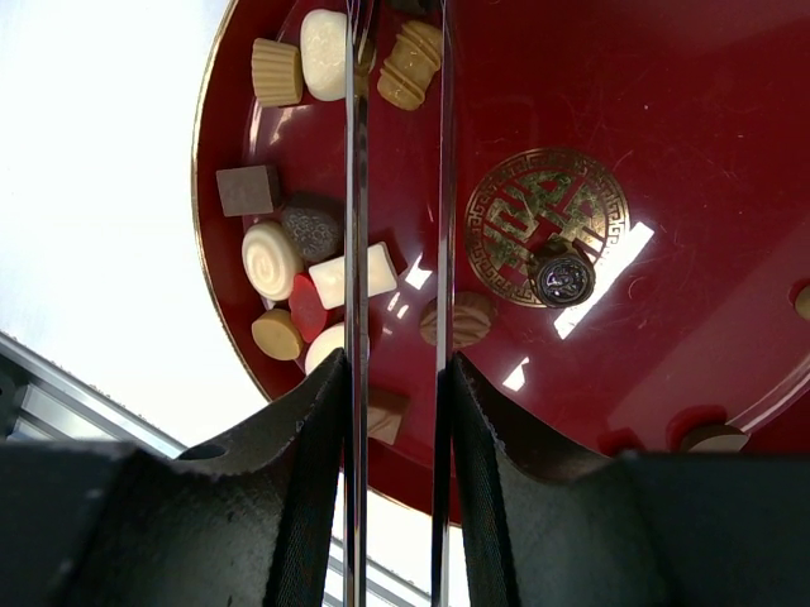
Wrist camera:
### How far ahead of the fingertips is the chocolate at (248, 189), measured along the gripper's pointing direction?
a: 1.5 centimeters
b: 5.0 centimeters
c: 9.2 centimeters
d: 2.7 centimeters
c

### Estimate how much forward motion is left before the fingertips draw level with the gold emblem.
a: 8.8 centimeters
b: 4.7 centimeters
c: 16.4 centimeters
a

### Is the chocolate at (248, 189) left or right of the gripper, and by how much?
a: 6.6 centimeters to the right
b: 6.6 centimeters to the left
b

### The gold emblem right of the gripper?
a: Yes
b: No
a

